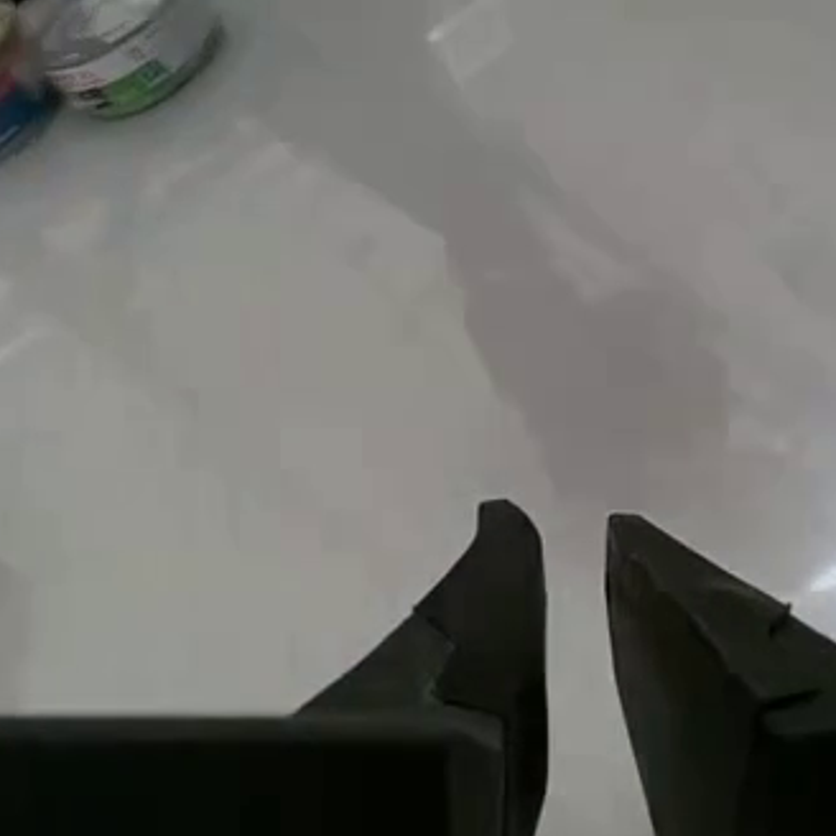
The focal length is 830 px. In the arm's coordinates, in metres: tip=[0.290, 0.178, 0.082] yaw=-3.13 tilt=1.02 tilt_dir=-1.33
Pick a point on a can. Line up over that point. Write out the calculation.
Can: pixel (131, 39)
Where the gripper would land: (686, 711)
Gap right in the image ≈ -0.207 m
Gap up in the image ≈ 0.306 m
Image right, in the arm's axes = (cos(yaw), sin(yaw)) = (cos(-3.13), sin(-3.13)) = (-1.000, -0.012)
Image up, in the arm's axes = (-sin(yaw), cos(yaw)) = (0.012, -1.000)
Move = gap right * image right + gap up * image up = -0.207 * (-1.000, -0.012) + 0.306 * (0.012, -1.000) = (0.211, -0.304) m
Goal = tip + move = (0.290, 0.178) + (0.211, -0.304) = (0.501, -0.126) m
Length of the move = sqrt(0.211^2 + (-0.304)^2) = 0.370 m
Already lined up (within 0.02 m)? 0.370 >= 0.02, so no
